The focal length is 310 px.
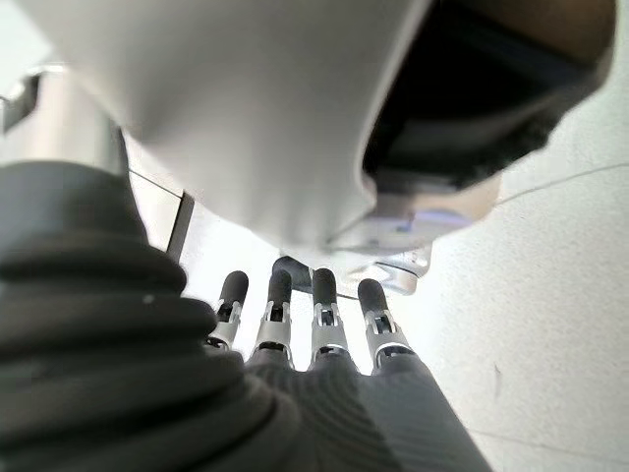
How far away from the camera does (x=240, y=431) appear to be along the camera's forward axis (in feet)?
0.172

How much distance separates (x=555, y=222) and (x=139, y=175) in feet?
2.350

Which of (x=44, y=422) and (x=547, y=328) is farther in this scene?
(x=547, y=328)

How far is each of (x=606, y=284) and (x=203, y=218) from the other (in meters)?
0.731

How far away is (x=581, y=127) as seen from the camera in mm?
611

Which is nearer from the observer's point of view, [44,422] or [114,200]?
[44,422]

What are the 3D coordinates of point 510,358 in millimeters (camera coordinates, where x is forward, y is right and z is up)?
(532, 366, -236)

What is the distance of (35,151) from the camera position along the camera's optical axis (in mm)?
61

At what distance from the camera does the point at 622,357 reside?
0.530 meters

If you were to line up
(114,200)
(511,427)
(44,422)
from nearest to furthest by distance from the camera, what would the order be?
(44,422) < (114,200) < (511,427)

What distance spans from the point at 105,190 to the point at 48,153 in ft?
0.039

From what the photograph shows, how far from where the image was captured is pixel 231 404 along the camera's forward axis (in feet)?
0.183

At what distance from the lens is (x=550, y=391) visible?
520 millimetres

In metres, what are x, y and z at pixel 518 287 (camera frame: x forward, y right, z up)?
(0.557, 0.397, -0.122)

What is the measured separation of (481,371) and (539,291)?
0.175 meters

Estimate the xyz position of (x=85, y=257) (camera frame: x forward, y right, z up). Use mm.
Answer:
(53, -35, -7)

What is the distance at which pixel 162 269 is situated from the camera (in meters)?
0.064

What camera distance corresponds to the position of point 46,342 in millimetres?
46

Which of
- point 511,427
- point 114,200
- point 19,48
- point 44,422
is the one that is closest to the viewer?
point 44,422

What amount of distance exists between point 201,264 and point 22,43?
0.384 m

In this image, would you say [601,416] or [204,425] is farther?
[601,416]

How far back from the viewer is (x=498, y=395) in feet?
1.706

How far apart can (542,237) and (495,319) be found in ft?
0.574
